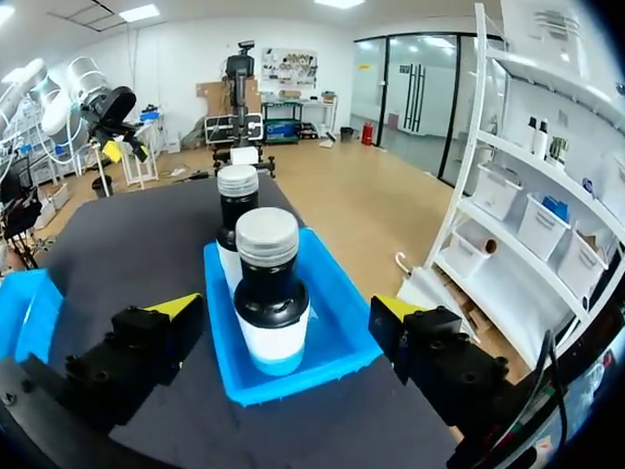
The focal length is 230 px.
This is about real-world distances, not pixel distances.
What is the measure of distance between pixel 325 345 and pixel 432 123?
3620mm

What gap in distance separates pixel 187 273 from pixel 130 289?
0.375ft

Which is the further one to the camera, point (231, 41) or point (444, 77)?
point (231, 41)

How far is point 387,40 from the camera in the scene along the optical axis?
2.861 meters

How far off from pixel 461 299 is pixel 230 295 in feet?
4.693

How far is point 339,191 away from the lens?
239.8 cm

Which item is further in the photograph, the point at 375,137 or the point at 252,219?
the point at 375,137

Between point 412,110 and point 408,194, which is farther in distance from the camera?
point 412,110

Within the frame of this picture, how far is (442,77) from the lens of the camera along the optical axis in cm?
235.4

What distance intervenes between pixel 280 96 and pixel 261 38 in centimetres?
123.4

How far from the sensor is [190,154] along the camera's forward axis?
122.45 inches

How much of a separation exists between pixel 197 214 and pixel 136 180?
8.472 ft

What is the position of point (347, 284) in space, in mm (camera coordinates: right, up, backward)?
(43, -62, -280)

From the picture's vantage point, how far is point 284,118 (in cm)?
380.6

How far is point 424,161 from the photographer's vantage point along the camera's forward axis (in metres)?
3.230

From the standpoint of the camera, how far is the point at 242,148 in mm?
2329

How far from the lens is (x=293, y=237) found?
144 millimetres

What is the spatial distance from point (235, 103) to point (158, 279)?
2.306 meters

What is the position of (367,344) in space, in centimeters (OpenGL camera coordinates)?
(6.6, -13.2, -24.9)

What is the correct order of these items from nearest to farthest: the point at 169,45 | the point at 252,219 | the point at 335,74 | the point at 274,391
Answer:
the point at 252,219, the point at 274,391, the point at 169,45, the point at 335,74

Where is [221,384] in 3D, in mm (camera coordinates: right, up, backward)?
(-102, -181, -216)

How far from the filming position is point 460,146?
2.548m

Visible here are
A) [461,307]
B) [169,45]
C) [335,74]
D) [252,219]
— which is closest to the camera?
[252,219]
